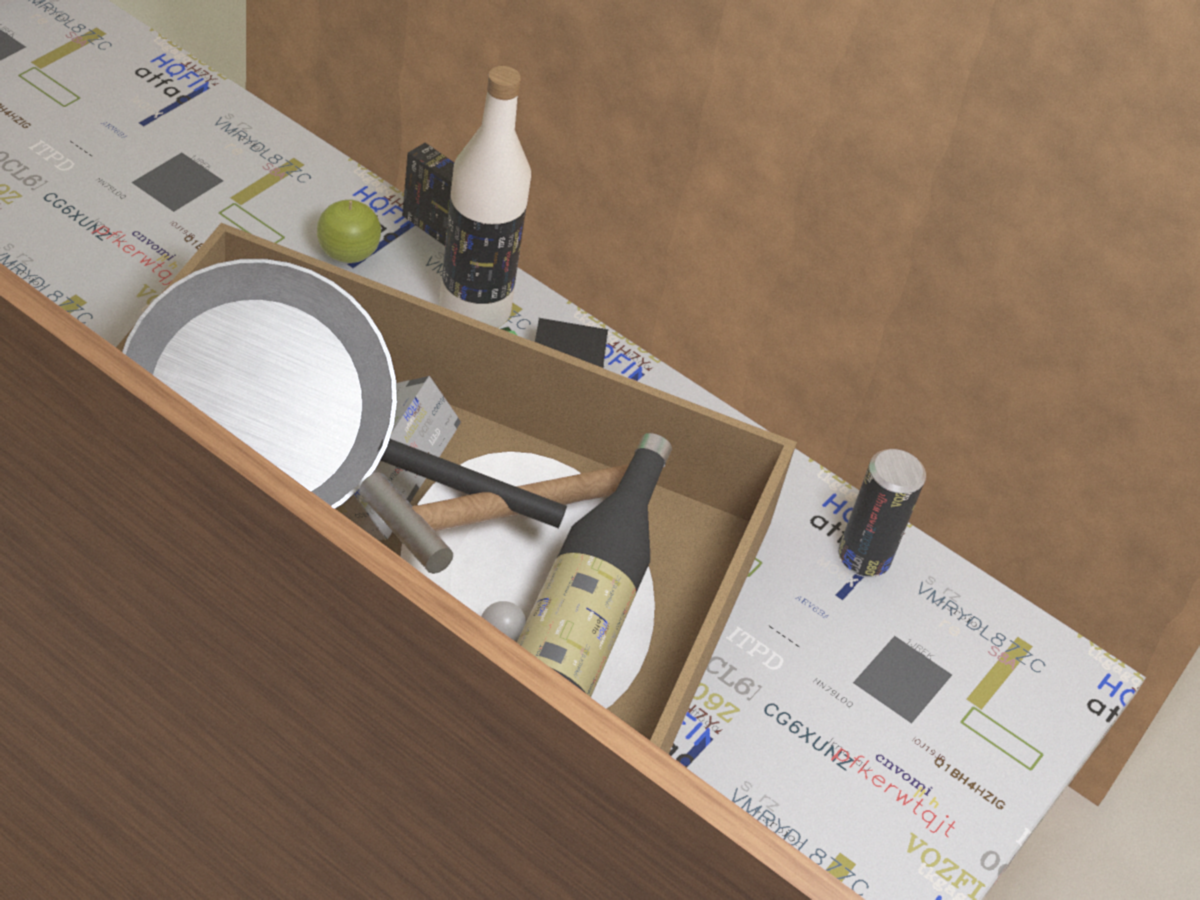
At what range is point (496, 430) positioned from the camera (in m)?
1.92

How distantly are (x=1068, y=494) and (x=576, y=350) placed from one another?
2.054ft

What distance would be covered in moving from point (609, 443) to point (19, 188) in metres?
0.70

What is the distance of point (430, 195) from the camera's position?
6.761 ft

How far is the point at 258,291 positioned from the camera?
5.668ft

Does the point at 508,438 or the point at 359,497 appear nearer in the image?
the point at 359,497

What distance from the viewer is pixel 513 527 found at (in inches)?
68.62

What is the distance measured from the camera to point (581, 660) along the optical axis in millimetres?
1604

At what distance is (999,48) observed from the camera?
193.8 centimetres

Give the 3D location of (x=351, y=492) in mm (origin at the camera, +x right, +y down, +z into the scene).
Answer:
(-216, 37, 1685)

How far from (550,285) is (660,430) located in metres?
0.77

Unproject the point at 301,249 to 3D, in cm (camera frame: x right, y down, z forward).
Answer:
(-31.7, -21.3, 205.8)

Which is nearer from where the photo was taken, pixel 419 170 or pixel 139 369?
pixel 139 369

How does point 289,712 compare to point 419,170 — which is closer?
point 289,712

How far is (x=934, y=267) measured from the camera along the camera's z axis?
214.7 cm

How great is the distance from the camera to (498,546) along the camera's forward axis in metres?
1.73

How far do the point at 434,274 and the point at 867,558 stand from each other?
563 mm
